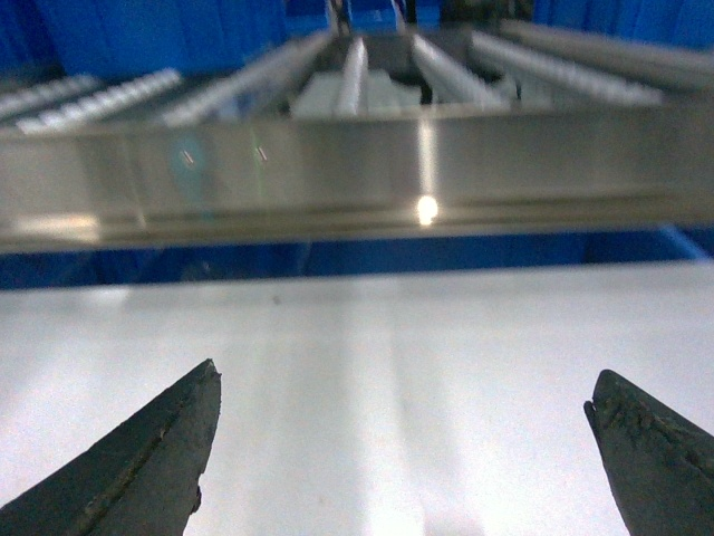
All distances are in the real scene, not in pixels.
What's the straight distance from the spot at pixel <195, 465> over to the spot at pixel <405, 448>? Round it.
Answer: Approximately 26 centimeters.
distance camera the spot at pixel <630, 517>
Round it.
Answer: That's 9 centimeters.
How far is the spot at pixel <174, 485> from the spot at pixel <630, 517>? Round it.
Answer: It comes to 9 centimeters.
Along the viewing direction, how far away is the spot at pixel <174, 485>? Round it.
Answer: Estimated at 8 centimeters.
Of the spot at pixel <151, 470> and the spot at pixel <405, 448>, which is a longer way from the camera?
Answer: The spot at pixel <405, 448> lies farther out.
